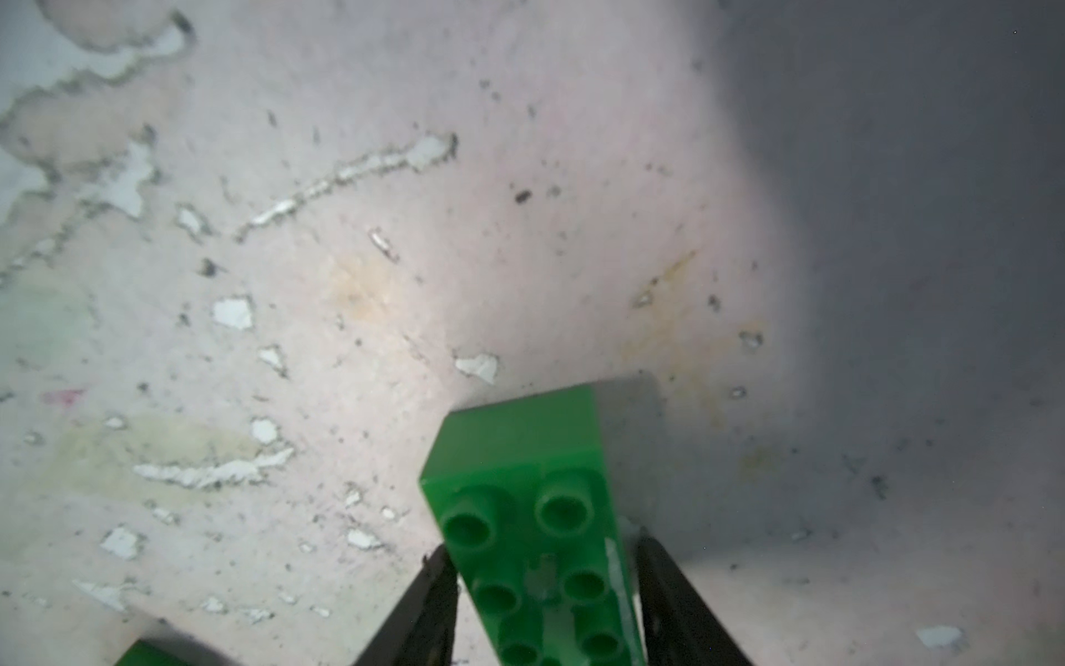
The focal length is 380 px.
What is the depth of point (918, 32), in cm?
5.6
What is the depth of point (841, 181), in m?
0.064
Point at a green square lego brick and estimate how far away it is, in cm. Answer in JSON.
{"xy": [516, 489], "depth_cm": 6.5}
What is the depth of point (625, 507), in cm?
9.1
